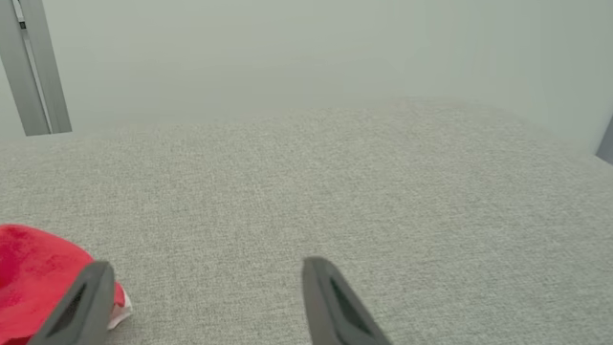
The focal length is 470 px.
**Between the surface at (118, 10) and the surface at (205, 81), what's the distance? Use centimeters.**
approximately 16.4 cm

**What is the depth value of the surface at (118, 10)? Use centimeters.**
approximately 66.4 cm

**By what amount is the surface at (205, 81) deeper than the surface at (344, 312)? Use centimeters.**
approximately 65.5 cm

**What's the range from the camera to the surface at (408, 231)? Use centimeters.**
approximately 30.3 cm

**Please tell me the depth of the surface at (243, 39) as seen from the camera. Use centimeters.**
approximately 73.8 cm

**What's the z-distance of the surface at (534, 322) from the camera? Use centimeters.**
approximately 25.0 cm

